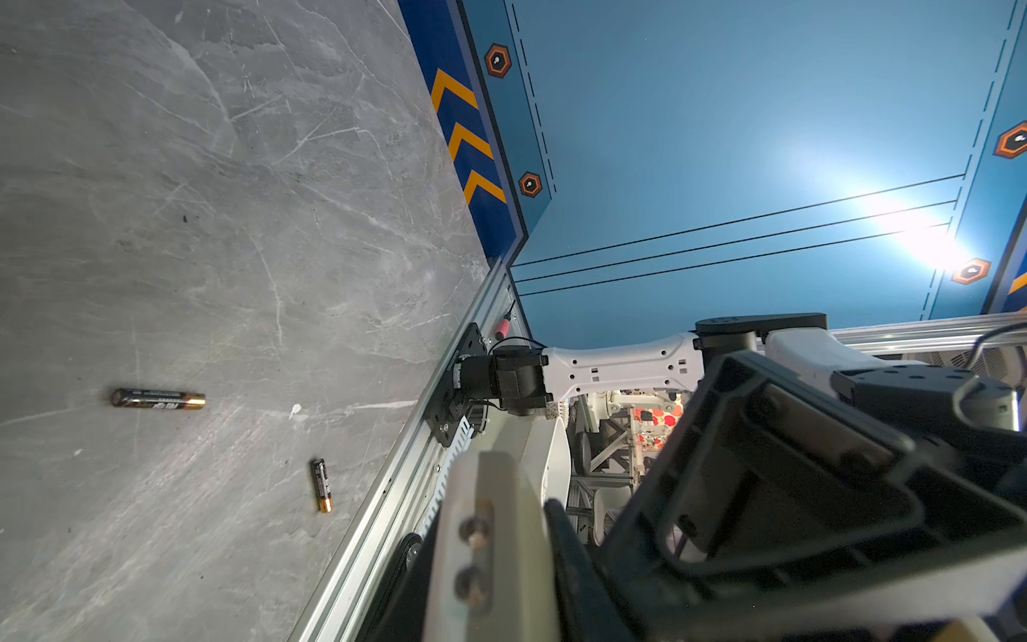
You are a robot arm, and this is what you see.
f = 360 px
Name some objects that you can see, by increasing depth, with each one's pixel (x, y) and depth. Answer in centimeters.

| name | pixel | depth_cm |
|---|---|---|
| black and gold battery | [124, 397] | 20.6 |
| black and gold battery | [319, 469] | 31.7 |

